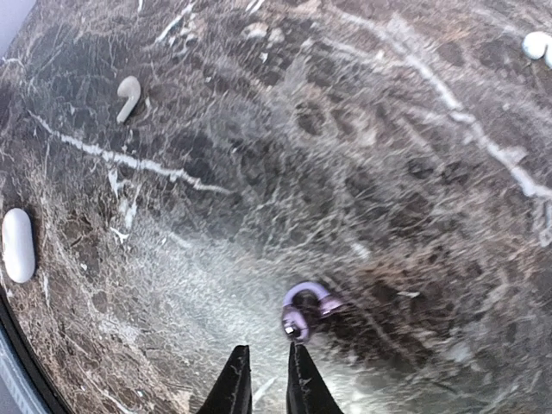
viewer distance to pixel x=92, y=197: 0.183 m
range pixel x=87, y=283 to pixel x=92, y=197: 0.061 m
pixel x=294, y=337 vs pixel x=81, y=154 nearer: Pixel x=294, y=337
